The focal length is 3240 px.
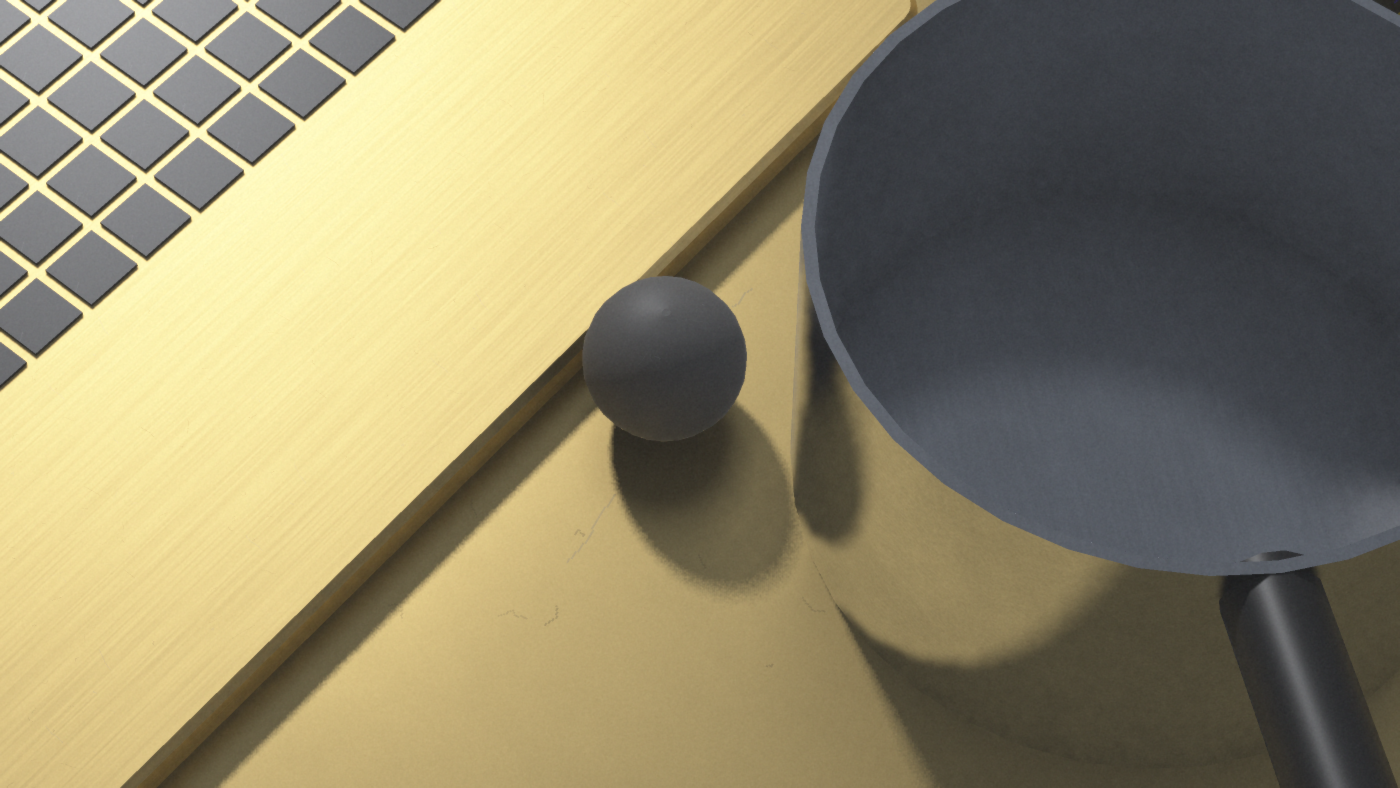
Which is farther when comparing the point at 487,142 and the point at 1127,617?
the point at 487,142

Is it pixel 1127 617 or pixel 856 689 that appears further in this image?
pixel 856 689

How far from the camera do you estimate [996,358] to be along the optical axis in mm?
804

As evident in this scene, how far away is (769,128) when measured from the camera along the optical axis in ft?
2.726

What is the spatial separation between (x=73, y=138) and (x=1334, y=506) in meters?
0.328

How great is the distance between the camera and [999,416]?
795 mm

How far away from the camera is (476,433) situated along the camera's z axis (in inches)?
30.65

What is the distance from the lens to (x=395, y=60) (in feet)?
2.754

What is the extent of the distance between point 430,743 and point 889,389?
0.145 m

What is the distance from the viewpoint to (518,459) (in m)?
0.789

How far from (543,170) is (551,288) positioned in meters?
0.036

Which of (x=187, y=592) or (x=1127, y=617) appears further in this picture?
(x=187, y=592)

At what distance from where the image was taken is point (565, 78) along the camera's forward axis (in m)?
0.838

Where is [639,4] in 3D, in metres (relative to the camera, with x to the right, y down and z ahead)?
(-0.016, -0.102, 0.852)

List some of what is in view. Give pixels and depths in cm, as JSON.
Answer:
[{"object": "ball", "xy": [664, 358], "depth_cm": 76.2}]

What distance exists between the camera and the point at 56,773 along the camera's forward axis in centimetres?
72.7

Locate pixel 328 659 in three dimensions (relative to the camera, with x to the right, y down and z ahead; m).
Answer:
(-0.087, 0.062, 0.758)

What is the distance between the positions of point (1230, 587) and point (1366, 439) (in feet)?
0.447
